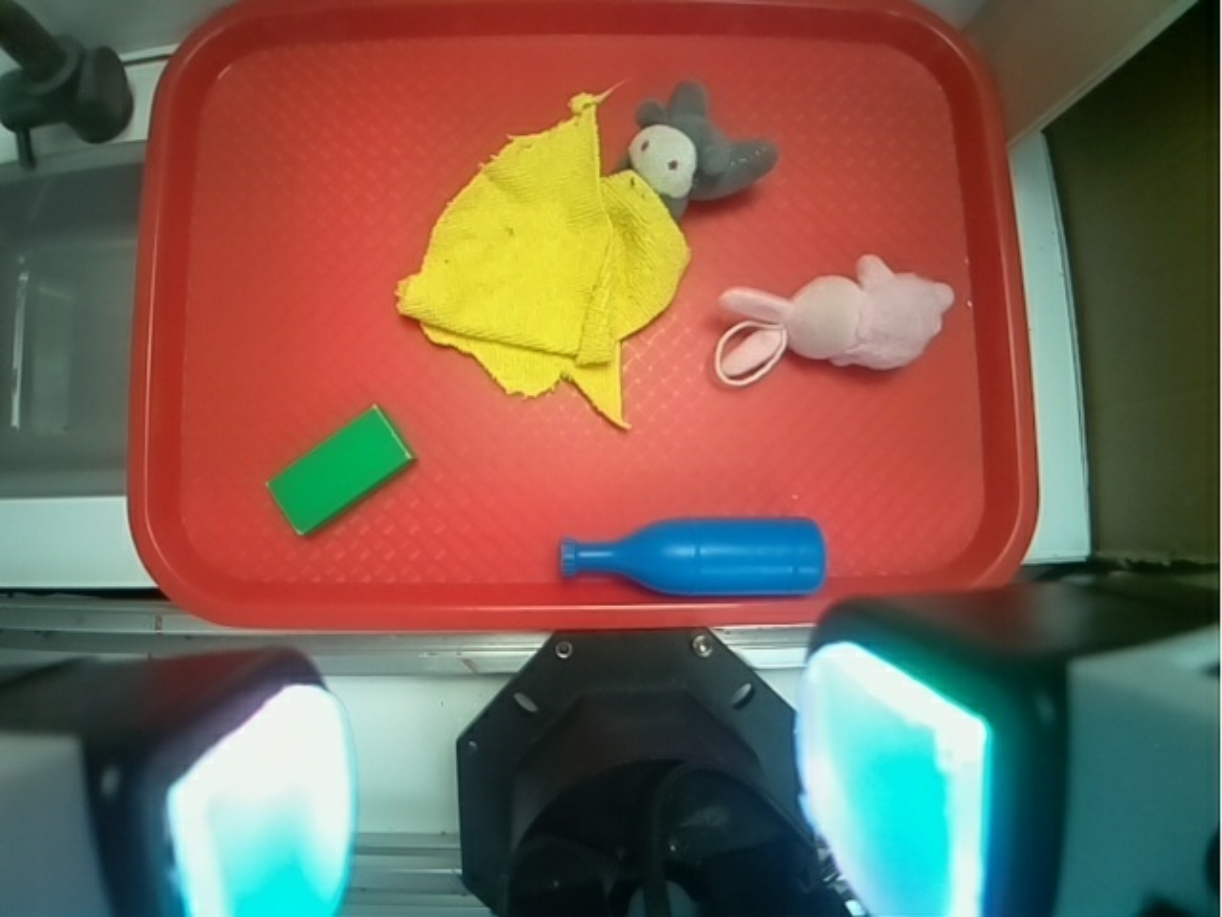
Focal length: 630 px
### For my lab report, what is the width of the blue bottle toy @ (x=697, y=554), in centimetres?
3.3 centimetres

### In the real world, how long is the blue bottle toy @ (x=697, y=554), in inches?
4.4 inches

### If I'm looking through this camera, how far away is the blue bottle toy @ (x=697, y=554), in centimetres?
26.6 centimetres

